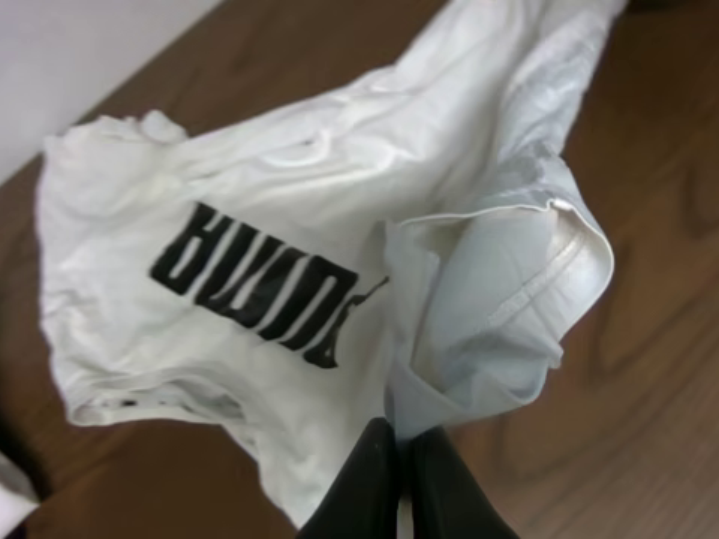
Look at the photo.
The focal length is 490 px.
* **the spot at pixel [436, 187] depth value:** 0.410m.
* **farther from viewpoint the spot at pixel [673, 399] vs the spot at pixel [6, 126]:** The spot at pixel [6, 126].
* **viewer distance to the spot at pixel [619, 288]:** 0.341m.
* **sensor-to-spot at pixel [0, 494] distance:** 0.370m.
* **more distant of the spot at pixel [241, 96] / the spot at pixel [433, 131]:** The spot at pixel [241, 96].
